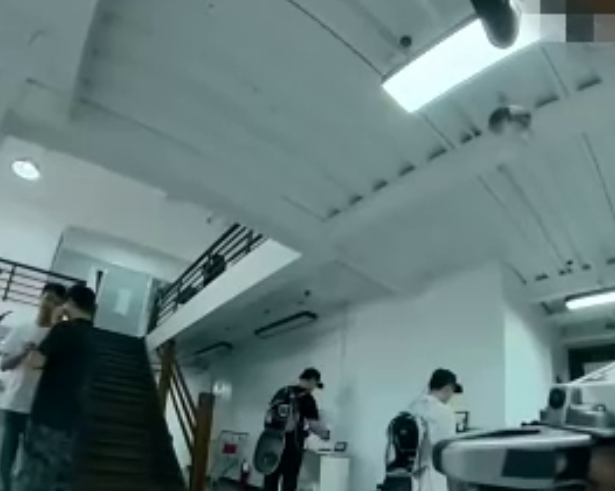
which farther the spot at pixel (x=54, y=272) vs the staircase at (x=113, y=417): spot at pixel (x=54, y=272)
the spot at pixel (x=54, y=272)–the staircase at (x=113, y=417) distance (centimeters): 436
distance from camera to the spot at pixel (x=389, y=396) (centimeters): 321
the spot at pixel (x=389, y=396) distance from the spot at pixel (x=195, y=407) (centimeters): 249
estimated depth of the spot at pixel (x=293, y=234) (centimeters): 292
